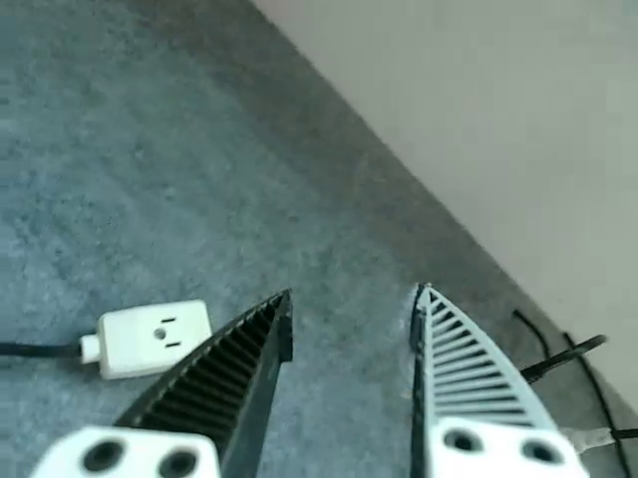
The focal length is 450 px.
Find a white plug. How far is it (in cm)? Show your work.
Position in the image: (138, 341)
Edge pixels: (141, 307), (150, 374)
Size in pixels = √((150 − 141)² + (374 − 307)²) = 68 px
Real size ≈ 3.1 cm
Depth = focal length × real size ÷ size in pixels = 450 × 3.1 ÷ 68 = 20.5 cm
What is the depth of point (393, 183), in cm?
39.9
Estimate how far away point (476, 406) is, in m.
0.082
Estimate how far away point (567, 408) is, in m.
0.367
